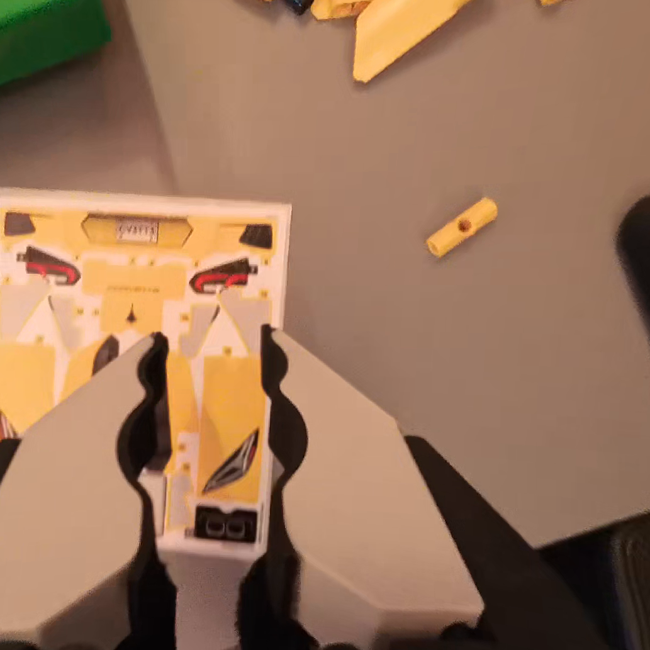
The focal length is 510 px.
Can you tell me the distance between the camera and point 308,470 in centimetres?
8.6

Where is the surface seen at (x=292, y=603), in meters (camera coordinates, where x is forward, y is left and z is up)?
(0.070, 0.005, -0.041)

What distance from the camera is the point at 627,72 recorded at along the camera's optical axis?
0.698 ft

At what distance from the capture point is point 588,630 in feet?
0.221

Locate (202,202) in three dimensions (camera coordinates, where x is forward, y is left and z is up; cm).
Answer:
(19.1, 4.8, 4.5)

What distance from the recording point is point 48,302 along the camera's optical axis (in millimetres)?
181

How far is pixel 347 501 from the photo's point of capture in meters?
0.081

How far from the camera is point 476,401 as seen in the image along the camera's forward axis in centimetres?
19.9

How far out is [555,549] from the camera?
0.228 metres

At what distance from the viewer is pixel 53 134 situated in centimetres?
18.5

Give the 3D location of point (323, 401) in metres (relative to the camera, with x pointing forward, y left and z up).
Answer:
(0.105, 0.001, -0.016)

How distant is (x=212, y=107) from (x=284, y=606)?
0.177 metres

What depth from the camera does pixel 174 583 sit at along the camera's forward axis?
18.0cm
